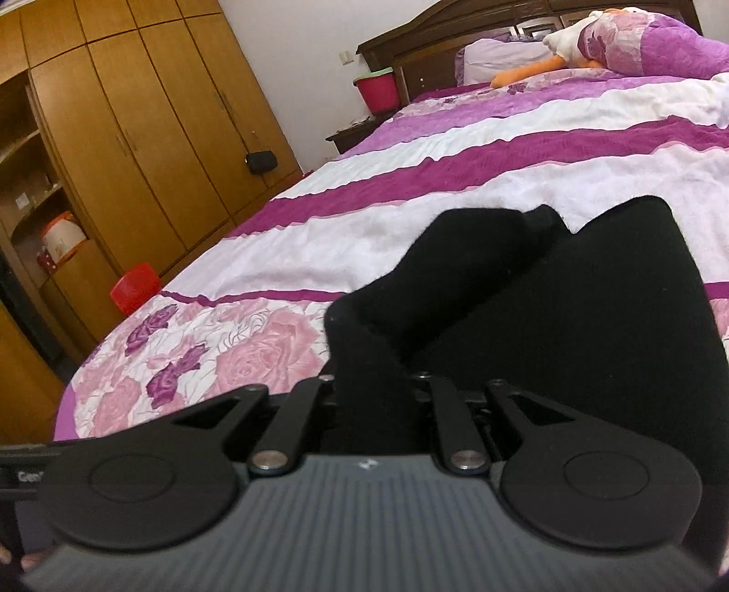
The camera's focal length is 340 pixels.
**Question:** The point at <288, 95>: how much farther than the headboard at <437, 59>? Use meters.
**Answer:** 0.68

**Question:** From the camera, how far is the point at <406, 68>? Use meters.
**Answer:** 1.71

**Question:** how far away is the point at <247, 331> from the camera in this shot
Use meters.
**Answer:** 0.31

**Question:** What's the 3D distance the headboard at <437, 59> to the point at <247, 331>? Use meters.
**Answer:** 1.89

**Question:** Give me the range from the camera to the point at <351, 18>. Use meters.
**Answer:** 1.70

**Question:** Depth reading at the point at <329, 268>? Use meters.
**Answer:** 0.34

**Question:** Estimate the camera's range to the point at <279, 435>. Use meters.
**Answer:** 0.06

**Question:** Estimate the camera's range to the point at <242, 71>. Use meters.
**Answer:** 2.13

